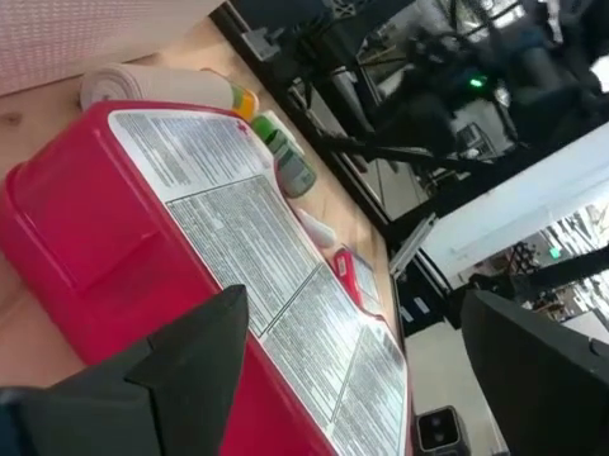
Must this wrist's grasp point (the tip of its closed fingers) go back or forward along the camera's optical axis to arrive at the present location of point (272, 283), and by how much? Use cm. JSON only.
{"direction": "forward", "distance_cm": 9.5}

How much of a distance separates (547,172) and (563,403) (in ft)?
12.801

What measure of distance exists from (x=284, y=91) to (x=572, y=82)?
0.434 meters

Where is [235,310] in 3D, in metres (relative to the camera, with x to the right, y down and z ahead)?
(-0.015, 0.018, 0.091)

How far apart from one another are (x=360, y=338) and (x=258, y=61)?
0.535m

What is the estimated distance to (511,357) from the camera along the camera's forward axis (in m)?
0.081

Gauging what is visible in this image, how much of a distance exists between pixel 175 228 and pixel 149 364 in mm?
110

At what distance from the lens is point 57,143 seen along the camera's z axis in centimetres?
17.5

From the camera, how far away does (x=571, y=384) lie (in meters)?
0.065

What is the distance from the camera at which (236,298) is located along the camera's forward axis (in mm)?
96

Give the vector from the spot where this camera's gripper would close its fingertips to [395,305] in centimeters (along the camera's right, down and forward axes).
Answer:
(12.5, 9.9, 51.3)

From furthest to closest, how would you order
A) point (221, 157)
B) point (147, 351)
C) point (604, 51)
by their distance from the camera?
point (604, 51)
point (221, 157)
point (147, 351)

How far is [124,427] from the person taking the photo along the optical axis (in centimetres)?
5.0

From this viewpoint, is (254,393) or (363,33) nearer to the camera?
(254,393)

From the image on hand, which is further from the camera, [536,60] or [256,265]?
[536,60]

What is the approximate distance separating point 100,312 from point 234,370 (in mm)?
116

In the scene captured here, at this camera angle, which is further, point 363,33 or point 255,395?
point 363,33

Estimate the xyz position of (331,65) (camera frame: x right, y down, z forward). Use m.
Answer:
(0.047, -0.276, 0.696)

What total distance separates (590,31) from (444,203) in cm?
42.4

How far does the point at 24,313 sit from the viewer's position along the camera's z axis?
0.604 feet

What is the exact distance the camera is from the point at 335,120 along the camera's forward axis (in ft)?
2.781

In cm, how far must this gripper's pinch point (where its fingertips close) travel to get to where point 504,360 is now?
3.8

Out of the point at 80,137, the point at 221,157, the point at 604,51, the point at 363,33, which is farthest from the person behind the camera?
the point at 363,33

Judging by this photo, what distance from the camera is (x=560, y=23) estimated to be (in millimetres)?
372

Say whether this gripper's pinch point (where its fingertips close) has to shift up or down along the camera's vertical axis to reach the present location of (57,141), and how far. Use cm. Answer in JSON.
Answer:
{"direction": "up", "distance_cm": 5.7}

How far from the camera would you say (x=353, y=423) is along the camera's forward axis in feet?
0.636

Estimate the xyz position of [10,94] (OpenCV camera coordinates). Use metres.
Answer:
(-0.171, -0.078, 0.244)
